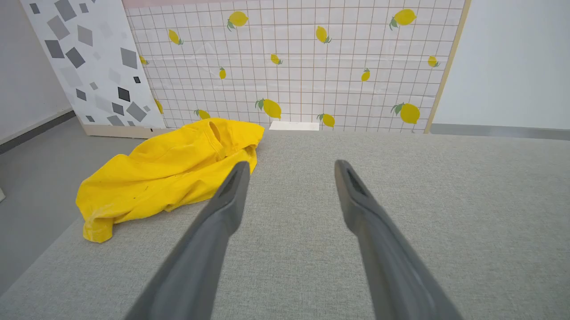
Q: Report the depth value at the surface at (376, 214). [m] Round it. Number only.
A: 0.07
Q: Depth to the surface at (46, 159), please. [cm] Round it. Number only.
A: 105
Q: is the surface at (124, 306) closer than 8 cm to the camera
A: Nope.
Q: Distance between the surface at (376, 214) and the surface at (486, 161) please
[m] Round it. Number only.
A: 0.41
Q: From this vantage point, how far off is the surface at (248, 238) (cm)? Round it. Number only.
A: 25
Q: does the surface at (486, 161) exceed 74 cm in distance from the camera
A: Nope.
